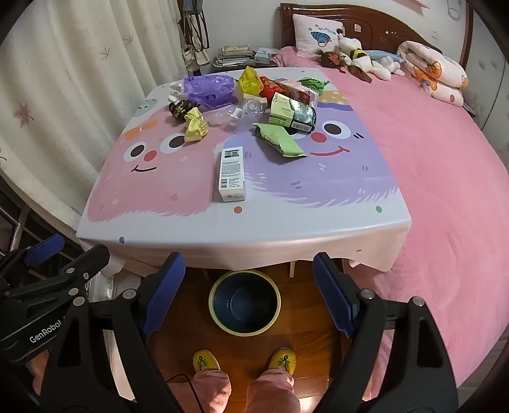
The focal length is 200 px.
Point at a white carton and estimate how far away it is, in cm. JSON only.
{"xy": [232, 173], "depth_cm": 29.9}
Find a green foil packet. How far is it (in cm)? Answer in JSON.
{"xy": [278, 141], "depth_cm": 32.9}
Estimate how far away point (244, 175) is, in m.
0.333
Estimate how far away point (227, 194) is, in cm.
29.6
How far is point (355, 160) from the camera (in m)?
0.328
